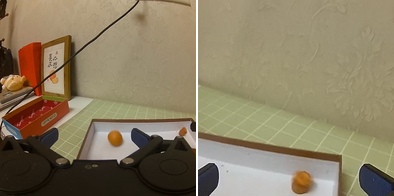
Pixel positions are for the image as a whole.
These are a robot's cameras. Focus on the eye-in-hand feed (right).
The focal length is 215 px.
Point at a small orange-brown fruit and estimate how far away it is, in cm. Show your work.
Location: (301, 182)
Opposite edges: (291, 182), (313, 182)
Size in the image = 313 - 291 = 22 px
Actual size ~ 2.6 cm
Depth = focal length * actual size / size in the image = 215 * 2.6 / 22 = 25.4 cm
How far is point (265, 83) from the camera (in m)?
0.461
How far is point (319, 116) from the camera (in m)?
0.419
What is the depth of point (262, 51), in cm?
43.2
